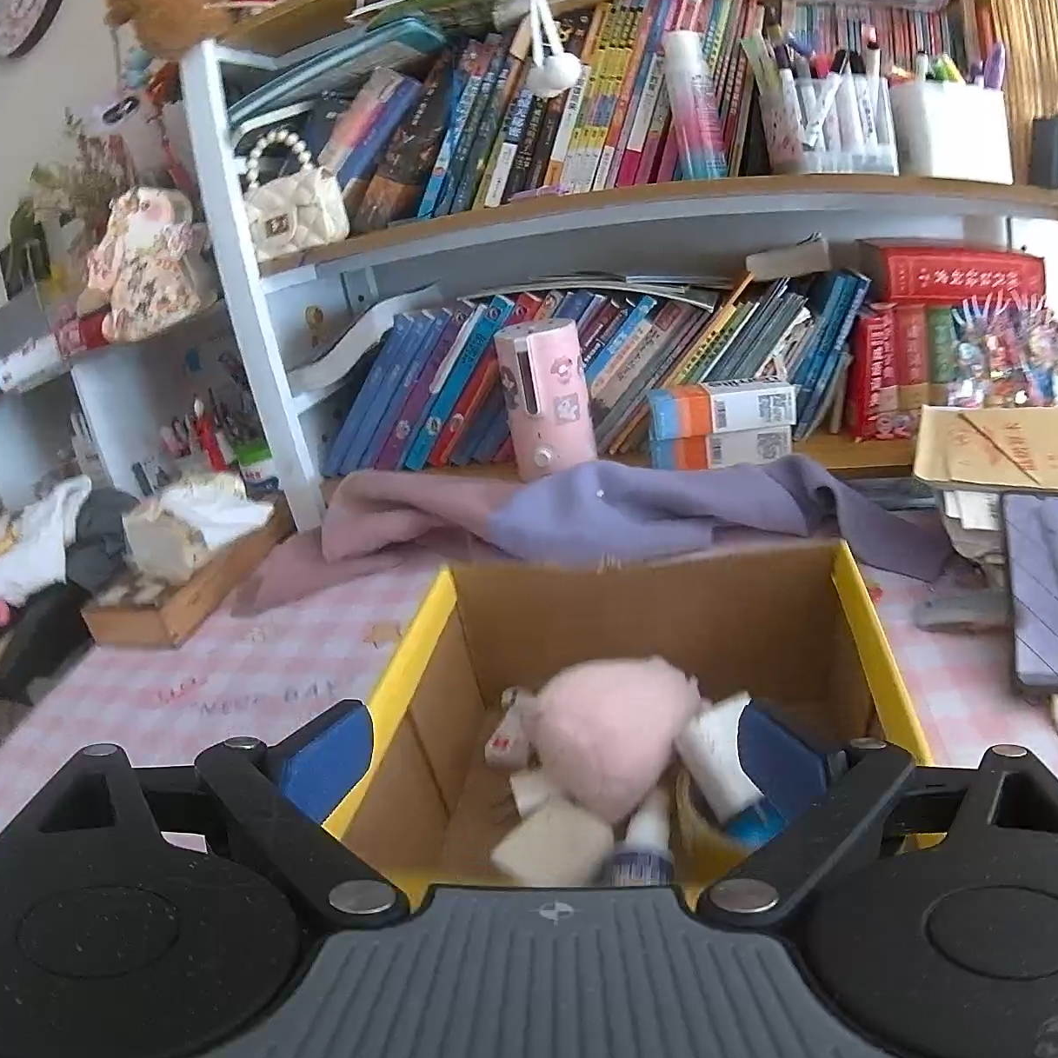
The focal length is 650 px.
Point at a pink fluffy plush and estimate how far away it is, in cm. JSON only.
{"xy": [614, 732], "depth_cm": 31.1}
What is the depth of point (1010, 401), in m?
0.535
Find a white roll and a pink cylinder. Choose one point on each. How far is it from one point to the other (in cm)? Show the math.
White roll: at (714, 749), depth ≈ 30.1 cm
Pink cylinder: at (546, 402), depth ≈ 61.5 cm
Offset across the image ≈ 25.6 cm
Depth offset = 61.5 − 30.1 = 31.4 cm
Straight-line distance = √(offset across the image² + depth offset²) = √(25.6² + 31.4²) = 40.5 cm
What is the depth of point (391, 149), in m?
0.584
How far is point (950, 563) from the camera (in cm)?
49.7
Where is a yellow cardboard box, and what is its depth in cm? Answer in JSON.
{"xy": [866, 619], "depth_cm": 28.9}
